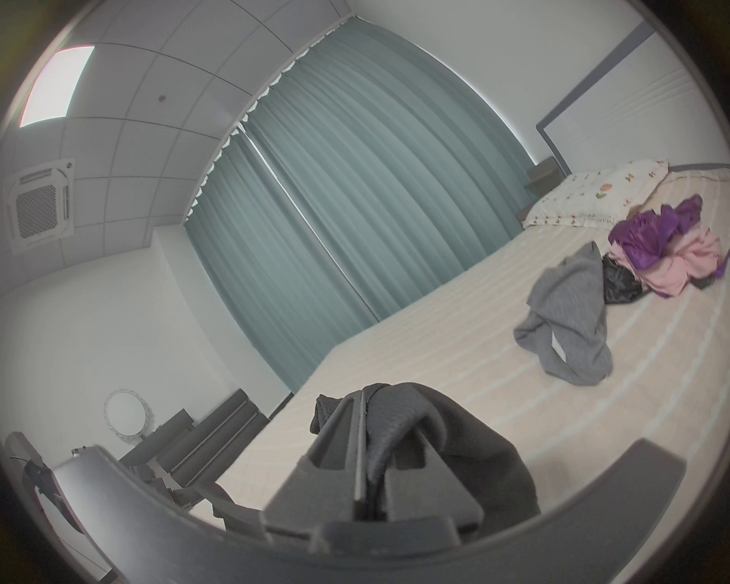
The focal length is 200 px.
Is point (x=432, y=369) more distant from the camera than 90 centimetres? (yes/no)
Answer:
No.
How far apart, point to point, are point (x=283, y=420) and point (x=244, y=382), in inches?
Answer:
64.3 inches.
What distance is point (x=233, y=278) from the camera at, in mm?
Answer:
2031 millimetres.
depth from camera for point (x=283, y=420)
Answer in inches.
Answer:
29.5 inches.
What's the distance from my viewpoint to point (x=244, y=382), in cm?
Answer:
193.8 centimetres.
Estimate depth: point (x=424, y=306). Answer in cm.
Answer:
100.3 centimetres.
